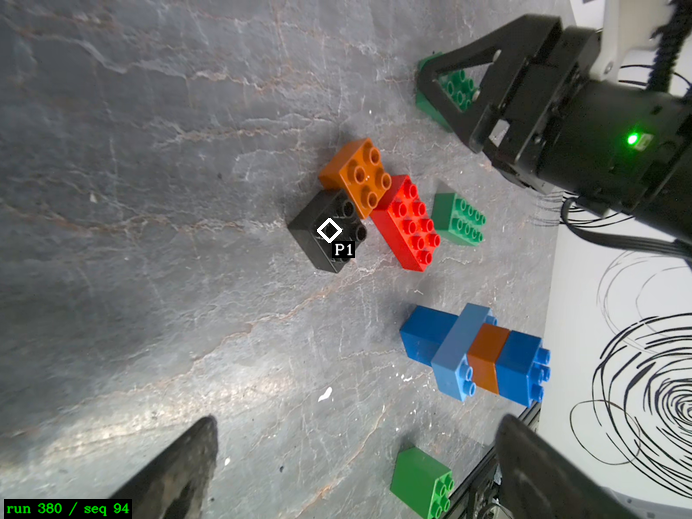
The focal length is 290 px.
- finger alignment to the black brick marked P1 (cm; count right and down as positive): -1.3, -3.4
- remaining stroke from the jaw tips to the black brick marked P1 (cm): 8.1
